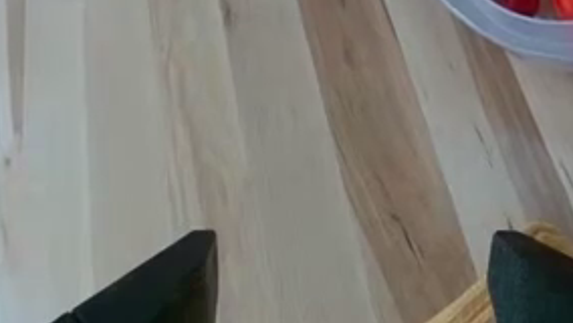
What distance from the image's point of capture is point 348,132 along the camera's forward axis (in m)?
0.314

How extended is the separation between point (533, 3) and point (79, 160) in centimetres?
25.1

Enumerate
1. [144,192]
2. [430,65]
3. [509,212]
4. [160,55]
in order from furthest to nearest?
[160,55] → [144,192] → [430,65] → [509,212]

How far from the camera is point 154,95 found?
0.367 m

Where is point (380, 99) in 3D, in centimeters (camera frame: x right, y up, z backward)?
(4.5, 3.0, -31.5)

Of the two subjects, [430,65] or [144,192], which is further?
[144,192]

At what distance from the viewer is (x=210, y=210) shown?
0.324 m

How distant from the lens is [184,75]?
1.200 feet

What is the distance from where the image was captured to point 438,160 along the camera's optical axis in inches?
11.48

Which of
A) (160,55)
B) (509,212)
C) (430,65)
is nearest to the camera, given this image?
(509,212)

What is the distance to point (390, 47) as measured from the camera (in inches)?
12.76

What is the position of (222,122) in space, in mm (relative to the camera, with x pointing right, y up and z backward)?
(-33, 21, -343)

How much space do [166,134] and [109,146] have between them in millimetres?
36

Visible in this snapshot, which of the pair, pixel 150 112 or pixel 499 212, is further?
pixel 150 112

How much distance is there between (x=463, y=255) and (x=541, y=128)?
6.6 cm

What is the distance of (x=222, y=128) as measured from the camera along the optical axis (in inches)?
13.47

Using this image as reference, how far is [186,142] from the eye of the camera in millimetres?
347

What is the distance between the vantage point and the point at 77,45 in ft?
1.336

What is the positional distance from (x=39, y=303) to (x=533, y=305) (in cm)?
30.3

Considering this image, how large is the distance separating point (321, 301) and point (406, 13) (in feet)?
0.493

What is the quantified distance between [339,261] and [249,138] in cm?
8.3

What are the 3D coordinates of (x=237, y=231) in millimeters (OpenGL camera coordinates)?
(-24, -33, -315)

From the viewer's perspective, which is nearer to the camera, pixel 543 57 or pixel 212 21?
pixel 543 57
